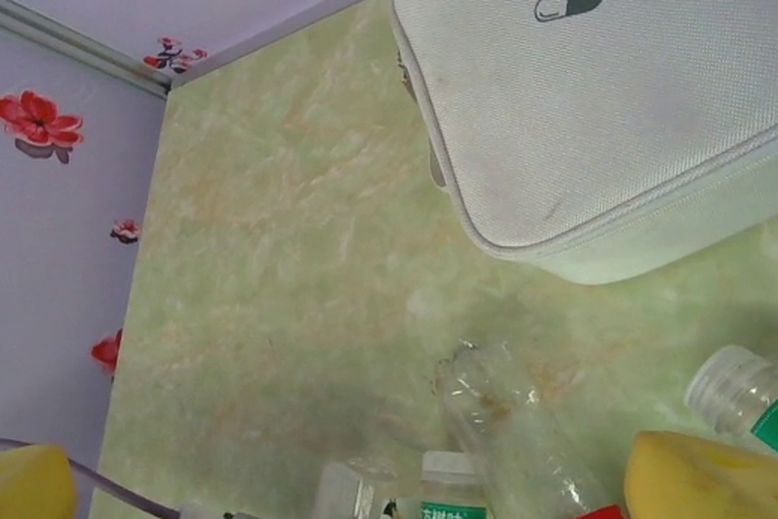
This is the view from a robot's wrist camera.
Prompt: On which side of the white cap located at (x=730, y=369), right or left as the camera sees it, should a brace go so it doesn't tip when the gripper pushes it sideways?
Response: Right.

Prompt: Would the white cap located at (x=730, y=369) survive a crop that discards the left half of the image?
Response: Yes.

